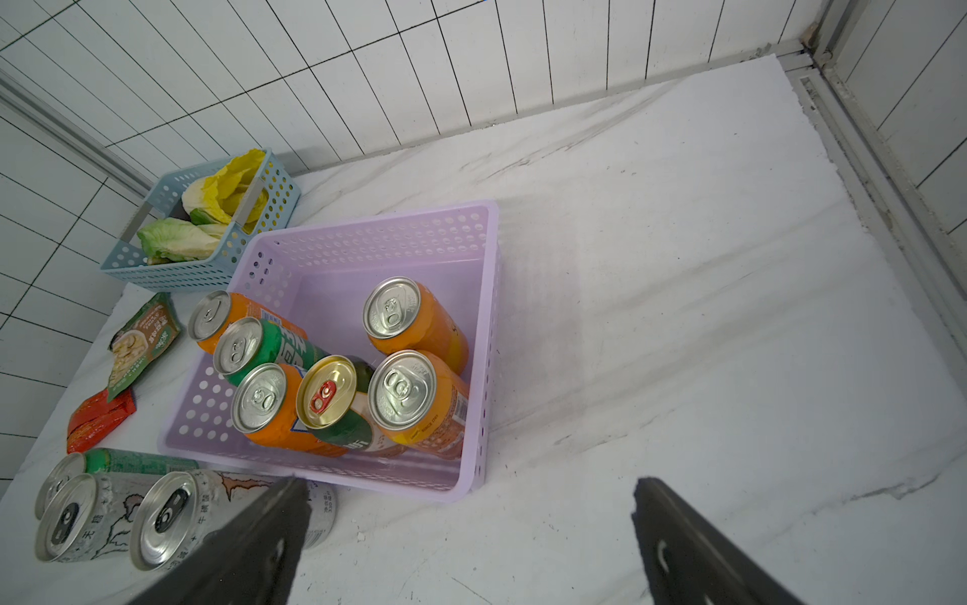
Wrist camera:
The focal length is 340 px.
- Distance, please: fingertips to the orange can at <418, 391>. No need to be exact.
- 0.15 m
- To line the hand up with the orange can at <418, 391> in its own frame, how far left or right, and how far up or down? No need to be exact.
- left by 0.04 m, down by 0.07 m
